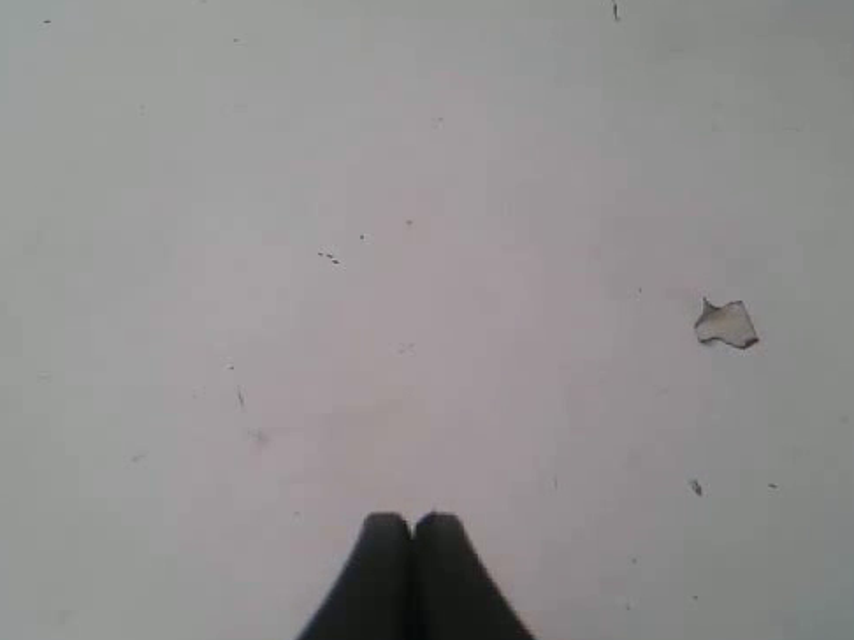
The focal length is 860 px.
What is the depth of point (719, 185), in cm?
34.1
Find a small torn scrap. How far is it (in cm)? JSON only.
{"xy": [728, 324], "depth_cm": 29.2}
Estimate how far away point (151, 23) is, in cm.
41.5
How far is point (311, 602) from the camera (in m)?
0.225
